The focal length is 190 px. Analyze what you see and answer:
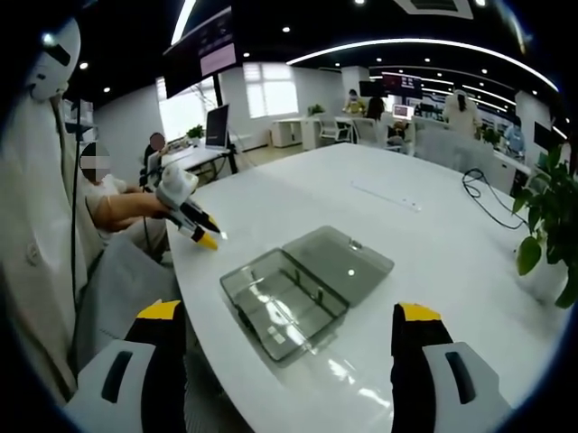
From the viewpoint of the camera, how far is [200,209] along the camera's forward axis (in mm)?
422

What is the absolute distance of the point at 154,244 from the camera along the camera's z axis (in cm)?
91.3

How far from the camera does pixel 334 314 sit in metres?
0.25

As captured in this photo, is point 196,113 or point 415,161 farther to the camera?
point 196,113

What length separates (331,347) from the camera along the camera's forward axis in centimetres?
20.7

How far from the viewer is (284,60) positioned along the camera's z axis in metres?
4.12

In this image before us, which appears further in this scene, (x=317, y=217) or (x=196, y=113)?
(x=196, y=113)

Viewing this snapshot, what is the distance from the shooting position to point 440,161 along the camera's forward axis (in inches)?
30.44

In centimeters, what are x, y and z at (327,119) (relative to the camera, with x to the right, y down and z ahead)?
(72.6, -194.6, 326.2)

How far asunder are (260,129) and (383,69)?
4190 mm

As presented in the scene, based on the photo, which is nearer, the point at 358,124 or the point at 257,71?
the point at 358,124

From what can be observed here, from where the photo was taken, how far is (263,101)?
440.8cm

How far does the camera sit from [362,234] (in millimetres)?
395

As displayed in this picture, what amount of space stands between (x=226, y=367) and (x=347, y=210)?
438 millimetres

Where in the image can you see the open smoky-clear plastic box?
[282, 302]

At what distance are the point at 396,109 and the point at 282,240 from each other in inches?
113.35

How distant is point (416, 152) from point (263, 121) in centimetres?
424.8

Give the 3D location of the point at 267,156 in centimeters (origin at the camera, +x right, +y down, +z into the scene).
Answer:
(-48.6, -142.4, 406.2)
